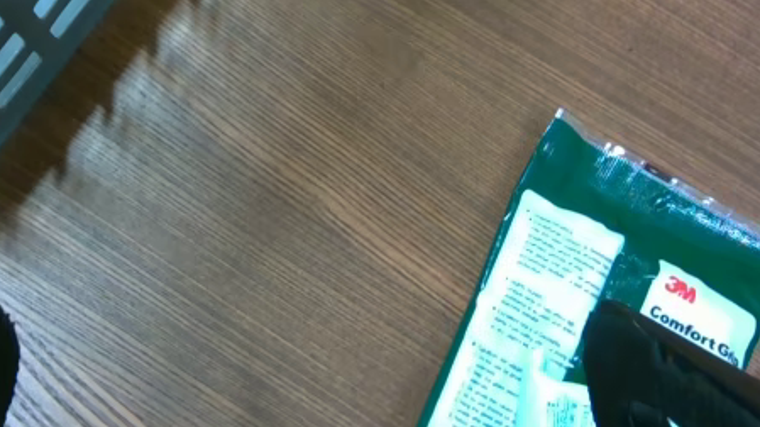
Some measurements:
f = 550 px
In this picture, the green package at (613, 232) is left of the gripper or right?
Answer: Right.
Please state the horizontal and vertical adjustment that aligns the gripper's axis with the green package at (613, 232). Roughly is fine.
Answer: 15 centimetres right / 8 centimetres down.
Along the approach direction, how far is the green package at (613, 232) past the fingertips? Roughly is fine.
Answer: Roughly 15 centimetres.
